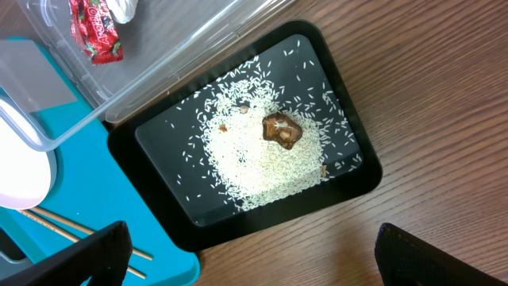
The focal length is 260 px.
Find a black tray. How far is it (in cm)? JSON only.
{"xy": [200, 225], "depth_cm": 36.9}
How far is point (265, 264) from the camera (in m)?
0.375
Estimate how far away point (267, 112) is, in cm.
29.4
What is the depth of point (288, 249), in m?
0.359
